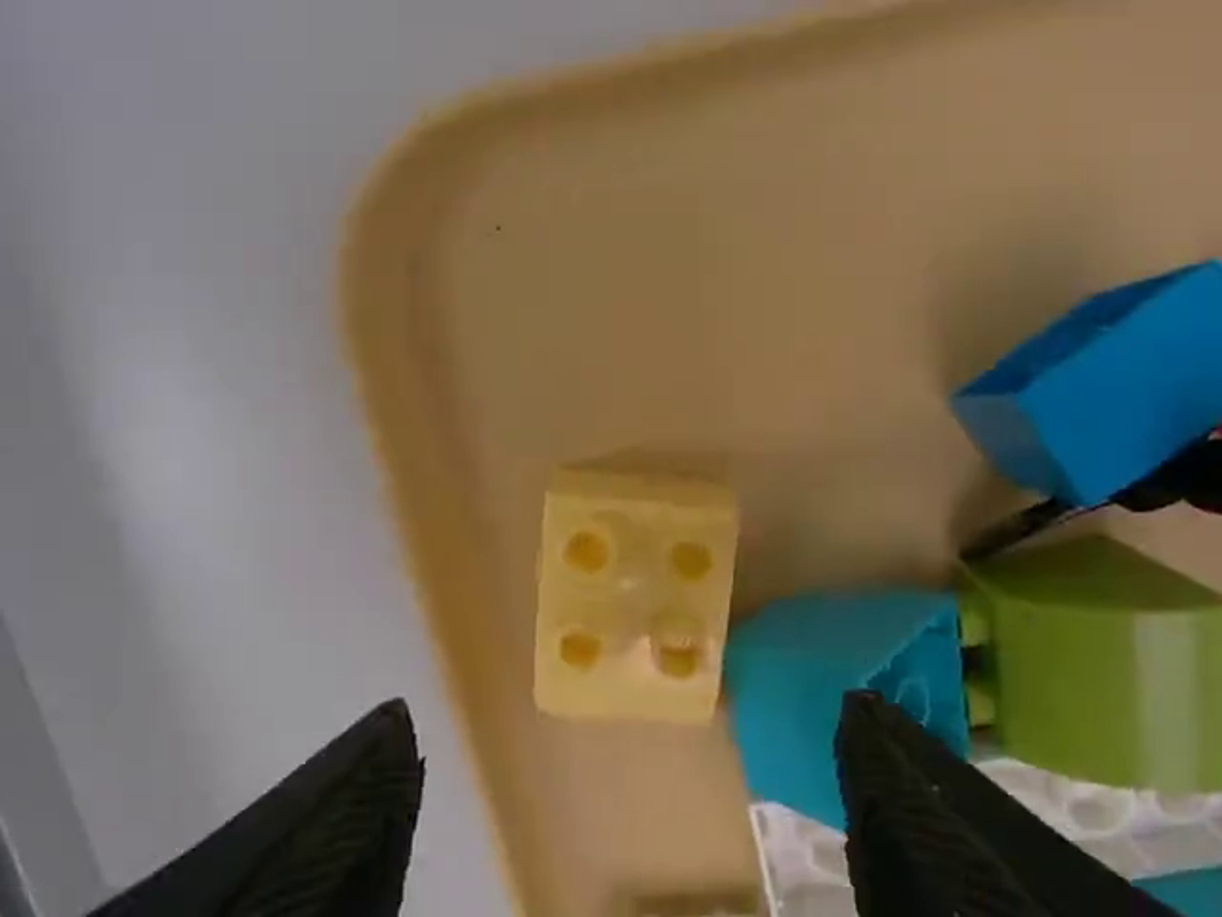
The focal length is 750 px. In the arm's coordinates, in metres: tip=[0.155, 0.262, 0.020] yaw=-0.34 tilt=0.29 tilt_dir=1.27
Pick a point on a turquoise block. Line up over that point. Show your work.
Turquoise block: at (816, 648)
Spot straight below the gripper: (632, 637)
Offset right in the image ≈ 0.032 m
Offset up in the image ≈ -0.004 m
Image right, in the arm's axes = (cos(yaw), sin(yaw)) = (cos(-0.34), sin(-0.34)) = (0.943, -0.333)
Image up, in the arm's axes = (-sin(yaw), cos(yaw)) = (0.333, 0.943)
Move = offset right · image right + offset up · image up = 0.032 · (0.943, -0.333) + (-0.004) · (0.333, 0.943) = (0.029, -0.014) m
Goal = tip + move = (0.155, 0.262) + (0.029, -0.014) = (0.184, 0.248) m
Distance to move = √(0.029² + (-0.014)²) = 0.032 m
Lined up to begin with (within 0.02 m)? 0.032 ≥ 0.02, so no
